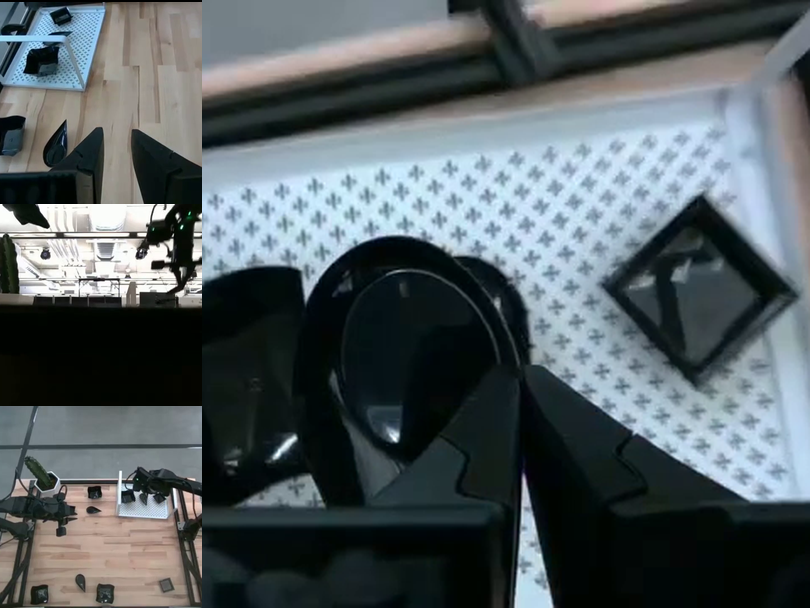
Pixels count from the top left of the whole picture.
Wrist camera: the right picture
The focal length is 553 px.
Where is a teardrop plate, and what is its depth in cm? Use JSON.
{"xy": [388, 345], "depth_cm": 13.7}
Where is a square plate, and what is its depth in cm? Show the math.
Location: (695, 288)
Edge pixels: (651, 239), (748, 343)
Size in pixels = √((748 - 651)² + (343 - 239)²) = 142 px
Physical size ≈ 6.1 cm
Distance = focal length · physical size / size in pixels = 553 · 6.1 / 142 = 23.8 cm
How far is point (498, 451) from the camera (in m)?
0.070
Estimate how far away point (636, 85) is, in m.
0.264
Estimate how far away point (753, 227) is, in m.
0.259
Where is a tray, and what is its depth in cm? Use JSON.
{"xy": [616, 203], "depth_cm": 26.1}
